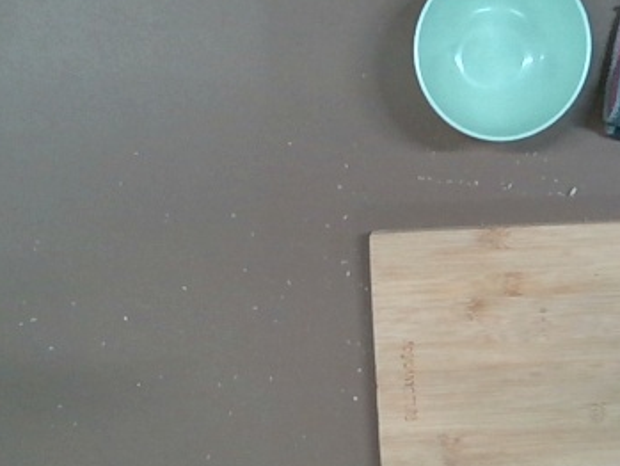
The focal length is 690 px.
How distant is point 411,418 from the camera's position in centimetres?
54.6

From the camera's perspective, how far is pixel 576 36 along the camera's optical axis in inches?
18.03

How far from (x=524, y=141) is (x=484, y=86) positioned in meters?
0.06

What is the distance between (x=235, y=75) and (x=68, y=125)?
0.440ft

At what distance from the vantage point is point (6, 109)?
559 millimetres

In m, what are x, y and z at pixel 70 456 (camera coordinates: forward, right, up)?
(0.599, -0.202, -0.190)

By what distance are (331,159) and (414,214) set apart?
7.7cm

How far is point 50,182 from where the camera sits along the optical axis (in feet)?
1.85

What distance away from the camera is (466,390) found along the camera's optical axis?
537mm

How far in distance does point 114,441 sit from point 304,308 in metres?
0.20

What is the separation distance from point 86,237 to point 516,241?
0.34 meters

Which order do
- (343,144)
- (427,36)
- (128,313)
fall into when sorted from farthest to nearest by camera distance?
(128,313)
(343,144)
(427,36)

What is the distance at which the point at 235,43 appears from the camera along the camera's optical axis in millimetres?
533

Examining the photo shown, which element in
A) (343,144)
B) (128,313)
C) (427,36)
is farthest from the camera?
(128,313)

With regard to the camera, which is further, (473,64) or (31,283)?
(31,283)

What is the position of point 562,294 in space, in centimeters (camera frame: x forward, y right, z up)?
(51.6, 19.7, -4.8)

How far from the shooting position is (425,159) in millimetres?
528

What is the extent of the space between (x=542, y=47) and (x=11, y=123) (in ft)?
1.32

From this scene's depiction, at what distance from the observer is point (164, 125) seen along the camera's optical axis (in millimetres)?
547

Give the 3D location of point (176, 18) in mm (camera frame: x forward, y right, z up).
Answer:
(535, -96, 157)

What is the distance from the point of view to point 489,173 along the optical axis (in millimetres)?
524

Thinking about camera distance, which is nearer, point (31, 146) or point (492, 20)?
point (492, 20)
